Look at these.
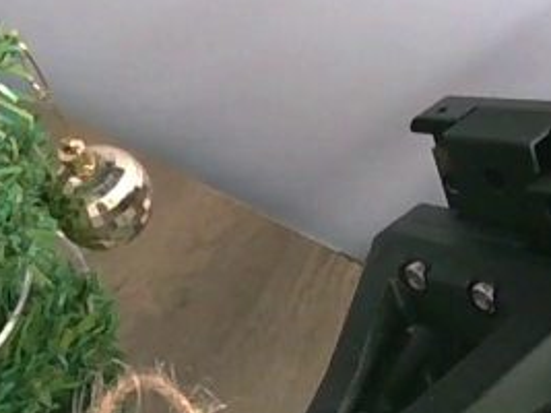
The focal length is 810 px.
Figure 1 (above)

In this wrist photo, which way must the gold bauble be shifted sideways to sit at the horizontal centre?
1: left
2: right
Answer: 2: right
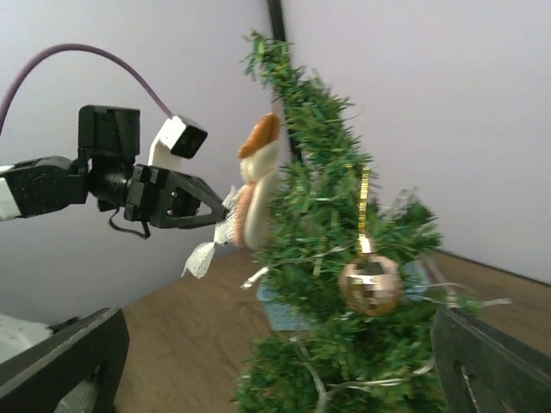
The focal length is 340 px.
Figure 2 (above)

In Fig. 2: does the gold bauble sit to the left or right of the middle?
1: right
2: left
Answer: 1: right
